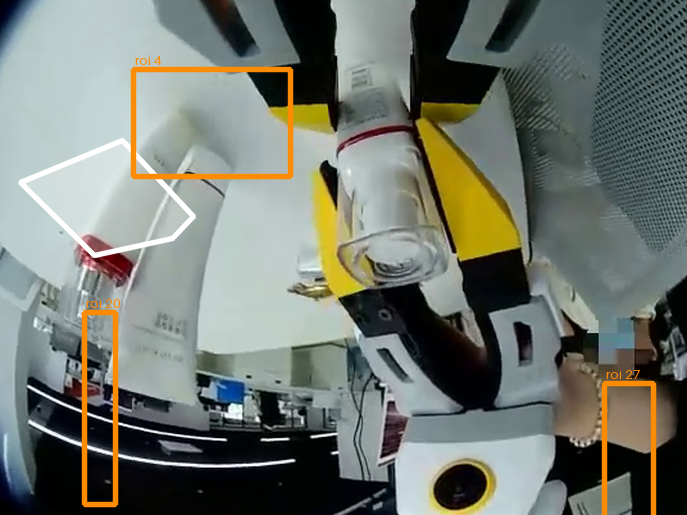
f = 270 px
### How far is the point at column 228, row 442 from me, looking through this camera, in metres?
4.458 m

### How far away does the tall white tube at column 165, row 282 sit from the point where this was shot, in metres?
0.142 m

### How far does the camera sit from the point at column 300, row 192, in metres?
0.247 m

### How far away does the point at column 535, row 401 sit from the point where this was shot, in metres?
0.088 m

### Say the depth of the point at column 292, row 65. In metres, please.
0.062 m

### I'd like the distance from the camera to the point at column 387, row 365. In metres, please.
0.117 m

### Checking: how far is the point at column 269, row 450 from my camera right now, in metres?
4.521 m

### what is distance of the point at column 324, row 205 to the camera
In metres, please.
0.098 m

